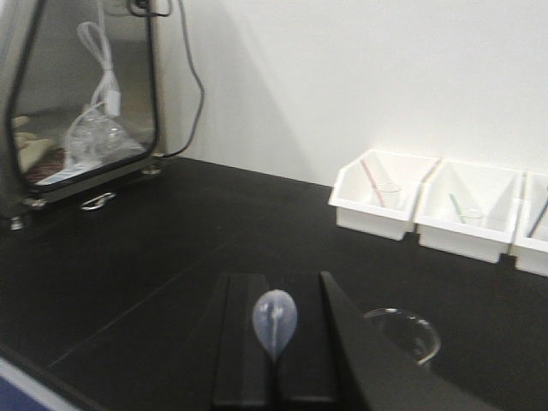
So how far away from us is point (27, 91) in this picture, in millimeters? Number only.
821
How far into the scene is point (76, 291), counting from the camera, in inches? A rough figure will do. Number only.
25
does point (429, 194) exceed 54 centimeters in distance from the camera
yes
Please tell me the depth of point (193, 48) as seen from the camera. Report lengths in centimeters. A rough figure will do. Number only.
112
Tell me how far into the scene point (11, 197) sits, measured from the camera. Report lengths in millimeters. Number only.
796
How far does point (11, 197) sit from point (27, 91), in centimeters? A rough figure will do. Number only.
21
